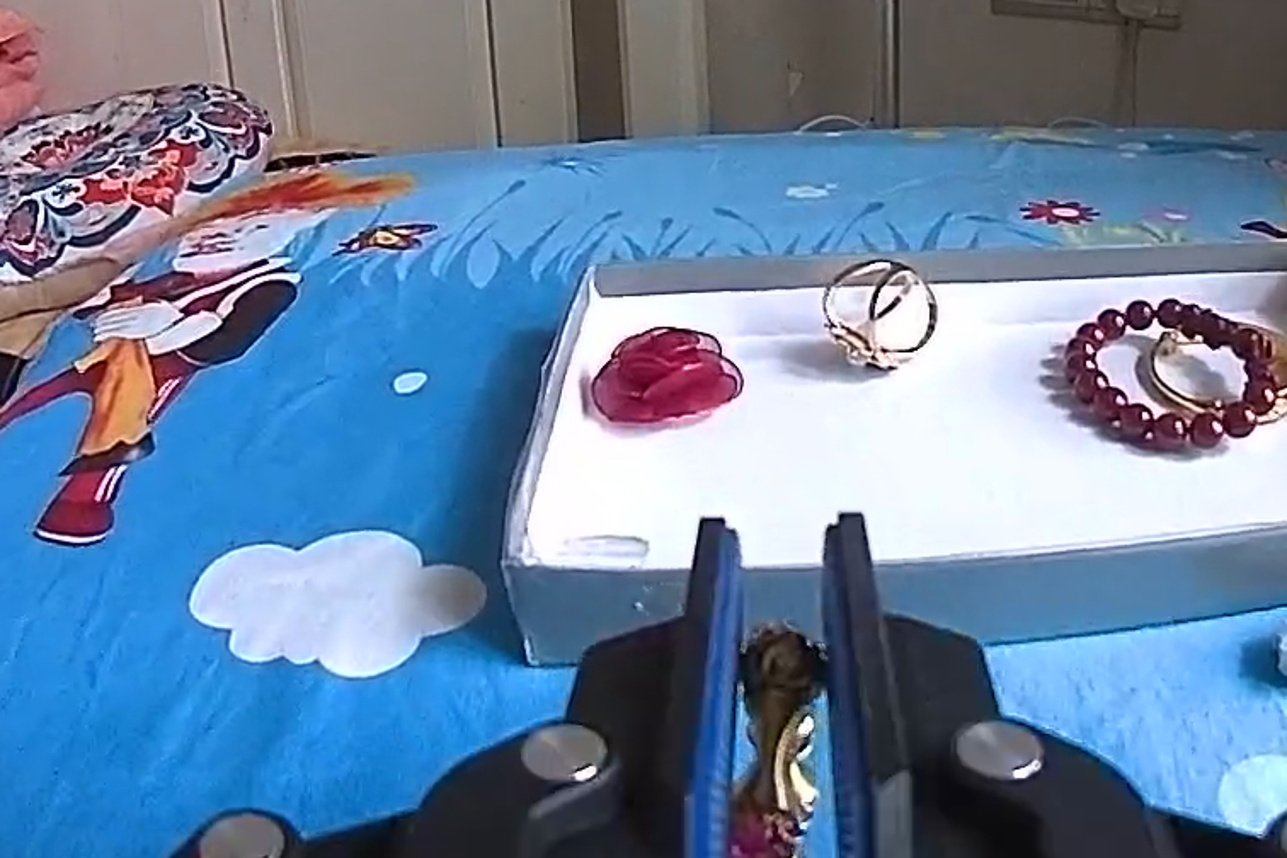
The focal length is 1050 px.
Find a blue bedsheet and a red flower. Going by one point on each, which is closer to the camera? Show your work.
Blue bedsheet: pixel (16, 720), depth ≈ 20.6 cm
Red flower: pixel (668, 375), depth ≈ 33.0 cm
Comparison: 20.6 < 33.0
Closer to the camera: blue bedsheet
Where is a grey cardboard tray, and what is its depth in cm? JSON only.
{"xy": [1008, 513], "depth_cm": 29.3}
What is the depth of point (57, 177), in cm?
64.9
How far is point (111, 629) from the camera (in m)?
0.24
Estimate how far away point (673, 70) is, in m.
0.91
